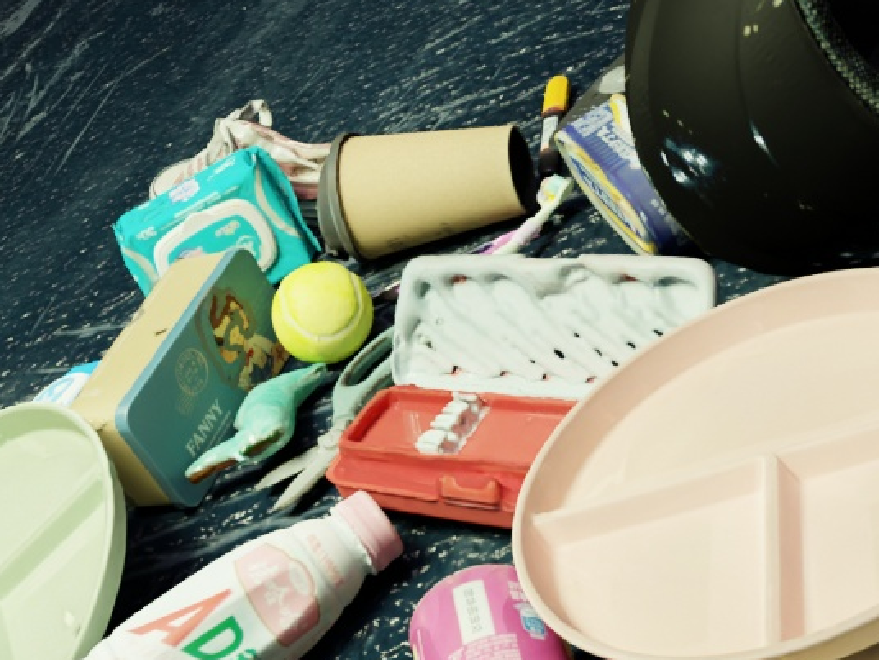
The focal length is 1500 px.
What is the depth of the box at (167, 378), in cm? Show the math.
Opposite edges: (258, 265), (119, 478)
Physical size across the view ≈ 16.1 cm
Size in the image = √((258 - 119)² + (478 - 265)²) = 254 px
Depth = focal length × physical size / size in the image = 1500 × 16.1 / 254 = 95.1 cm
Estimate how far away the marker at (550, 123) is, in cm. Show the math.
Opposite edges: (561, 74), (546, 176)
Physical size across the view ≈ 7.5 cm
Size in the image = √((561 - 546)² + (176 - 74)²) = 103 px
Depth = focal length × physical size / size in the image = 1500 × 7.5 / 103 = 109.2 cm
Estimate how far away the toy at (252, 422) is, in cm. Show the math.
Opposite edges: (187, 478), (334, 373)
Physical size across the view ≈ 11.0 cm
Size in the image = √((334 - 187)² + (478 - 373)²) = 181 px
Depth = focal length × physical size / size in the image = 1500 × 11.0 / 181 = 91.2 cm
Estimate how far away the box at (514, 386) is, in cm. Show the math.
Opposite edges: (330, 480), (711, 268)
Physical size across the view ≈ 22.9 cm
Size in the image = √((711 - 330)² + (480 - 268)²) = 436 px
Depth = focal length × physical size / size in the image = 1500 × 22.9 / 436 = 78.8 cm
